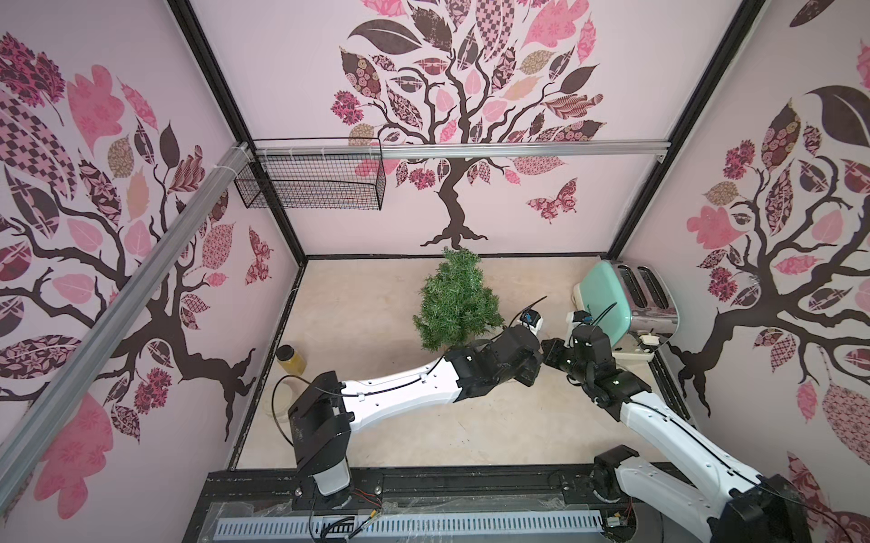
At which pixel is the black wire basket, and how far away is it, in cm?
(362, 184), 83.9 cm
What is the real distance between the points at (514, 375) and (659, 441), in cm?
24.3
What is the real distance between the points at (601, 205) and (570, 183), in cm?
16.1
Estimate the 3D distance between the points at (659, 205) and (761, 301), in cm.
44.1
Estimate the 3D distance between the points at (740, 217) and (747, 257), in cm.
9.3
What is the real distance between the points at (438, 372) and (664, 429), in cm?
36.0
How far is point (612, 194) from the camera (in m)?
1.117
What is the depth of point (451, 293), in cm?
75.5
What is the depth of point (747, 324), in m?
0.734
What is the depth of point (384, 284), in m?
1.168
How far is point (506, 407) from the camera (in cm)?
88.5
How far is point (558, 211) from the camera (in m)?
1.167
